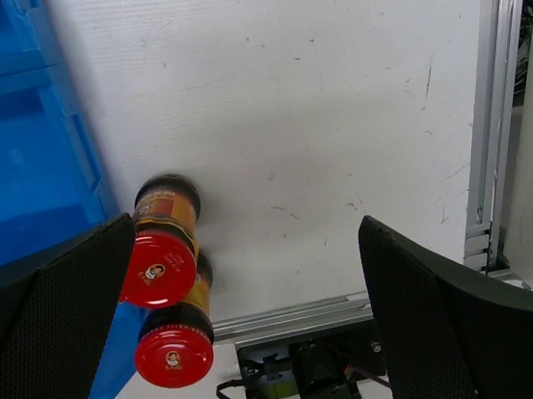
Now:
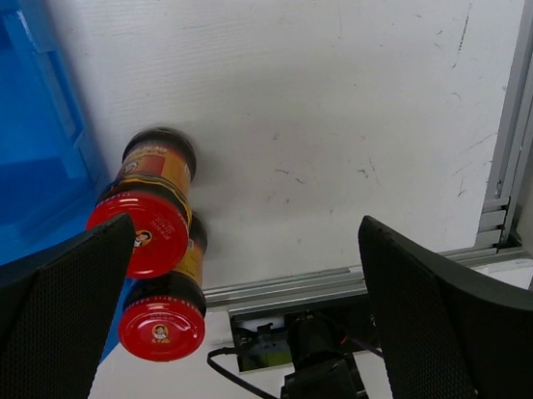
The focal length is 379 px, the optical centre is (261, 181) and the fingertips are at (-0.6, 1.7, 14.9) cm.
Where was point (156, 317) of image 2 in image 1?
[169, 344]
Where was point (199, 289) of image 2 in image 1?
[206, 318]
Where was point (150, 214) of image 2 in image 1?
[163, 250]
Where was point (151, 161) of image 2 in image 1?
[162, 204]
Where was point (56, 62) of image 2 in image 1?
[78, 123]
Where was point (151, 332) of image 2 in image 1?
[165, 359]
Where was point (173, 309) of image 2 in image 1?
[184, 337]
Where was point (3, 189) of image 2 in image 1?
[33, 234]
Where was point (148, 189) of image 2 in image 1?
[160, 228]
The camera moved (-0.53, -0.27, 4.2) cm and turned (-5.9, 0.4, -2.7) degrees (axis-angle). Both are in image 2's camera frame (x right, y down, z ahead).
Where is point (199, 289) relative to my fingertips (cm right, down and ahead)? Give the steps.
In image 1: (206, 318)
Lens distortion: small
Corrected for the turn = (206, 318) rotated by (5.9, -0.4, 2.7) degrees = (200, 273)
Disparity in y = 273 − 289 = -16 px
Pixels from centre = 273 − 181 = 92 px
Depth = (focal length × move down − pixels from centre × move ahead) ÷ disparity = (379 × (-0.27) − 92 × 4.2) ÷ (-16) = (-102.33 − 386.4) ÷ (-16) = -488.73 ÷ (-16) = 30.5 cm
Right of the camera = (x − centre x) × depth ÷ focal length = (199 − 261) × 30.5 ÷ 379 = -5.0 cm
Down from the camera = (y − centre y) × depth ÷ focal length = (289 − 181) × 30.5 ÷ 379 = 8.7 cm
From the fingertips = (right, down, depth) − fingertips = (-5.0, 8.7, 30.5) − (-0.6, 1.7, 14.9) = (-4.4, 7.0, 15.6) cm
Between the fingers? no
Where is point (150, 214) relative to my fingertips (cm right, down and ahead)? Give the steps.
In image 1: (163, 250)
Lens distortion: small
Corrected for the turn = (163, 250) rotated by (5.9, -0.4, 2.7) degrees = (159, 206)
Disparity in x = 159 − 150 = 9 px, too small to triangulate
Depth by eye ≈ 23.9 cm
Right of the camera = (x − centre x) × depth ÷ focal length = (150 − 261) × 23.9 ÷ 379 = -7.0 cm
Down from the camera = (y − centre y) × depth ÷ focal length = (214 − 181) × 23.9 ÷ 379 = 2.1 cm
From the fingertips = (right, down, depth) − fingertips = (-7.0, 2.1, 23.9) − (-0.6, 1.7, 14.9) = (-6.4, 0.4, 9.0) cm
Between the fingers? no
